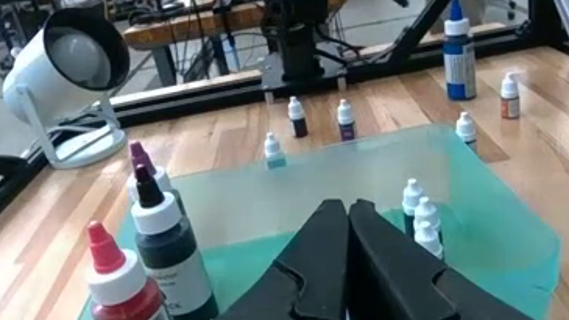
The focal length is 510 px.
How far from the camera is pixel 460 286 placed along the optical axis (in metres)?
0.067

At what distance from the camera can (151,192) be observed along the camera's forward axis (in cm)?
28.7

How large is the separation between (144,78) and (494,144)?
1938mm

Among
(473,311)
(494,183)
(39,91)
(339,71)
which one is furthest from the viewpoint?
(339,71)

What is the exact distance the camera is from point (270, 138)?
542 mm

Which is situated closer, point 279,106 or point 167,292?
point 167,292

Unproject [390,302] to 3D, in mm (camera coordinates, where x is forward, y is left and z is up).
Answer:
(70, -15, -20)

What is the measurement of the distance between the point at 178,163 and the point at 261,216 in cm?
24.0

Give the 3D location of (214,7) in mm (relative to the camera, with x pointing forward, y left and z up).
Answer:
(1850, 256, 563)

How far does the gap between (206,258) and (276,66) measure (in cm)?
43.6

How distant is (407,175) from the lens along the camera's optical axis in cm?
42.0

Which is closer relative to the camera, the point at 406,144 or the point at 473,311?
the point at 473,311

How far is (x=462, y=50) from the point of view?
1.957 feet

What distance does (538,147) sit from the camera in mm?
478

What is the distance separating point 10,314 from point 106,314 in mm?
216

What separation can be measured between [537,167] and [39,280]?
0.456 m

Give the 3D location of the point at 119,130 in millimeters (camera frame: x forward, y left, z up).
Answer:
(733, 236, 43)

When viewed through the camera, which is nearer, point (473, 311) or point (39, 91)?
point (473, 311)

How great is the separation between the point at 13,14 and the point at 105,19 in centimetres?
421.2

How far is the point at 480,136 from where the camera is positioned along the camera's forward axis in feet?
1.723

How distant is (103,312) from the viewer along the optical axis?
258mm

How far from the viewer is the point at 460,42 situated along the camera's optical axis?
0.592 meters

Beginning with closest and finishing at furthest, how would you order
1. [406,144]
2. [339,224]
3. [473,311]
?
[473,311]
[339,224]
[406,144]
